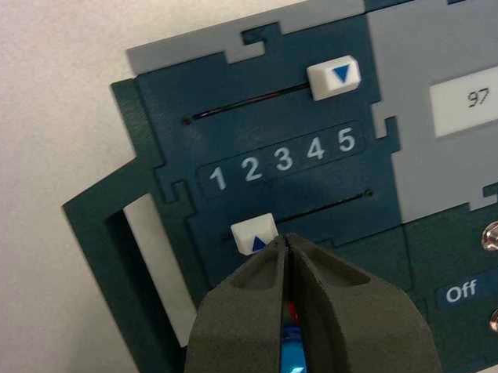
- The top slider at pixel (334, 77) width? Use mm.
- About 13 millimetres
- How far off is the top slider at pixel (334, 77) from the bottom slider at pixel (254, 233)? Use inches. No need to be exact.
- About 3 inches
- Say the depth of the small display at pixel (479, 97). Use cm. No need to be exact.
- About 16 centimetres
